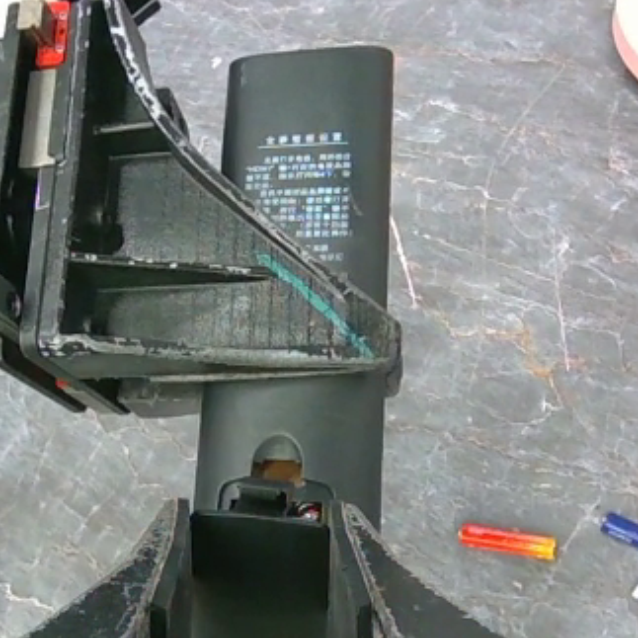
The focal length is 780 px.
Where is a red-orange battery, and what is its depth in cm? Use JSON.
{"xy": [477, 536], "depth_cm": 36.3}
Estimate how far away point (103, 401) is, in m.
0.21
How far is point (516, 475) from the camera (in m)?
0.38
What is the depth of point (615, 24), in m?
0.47
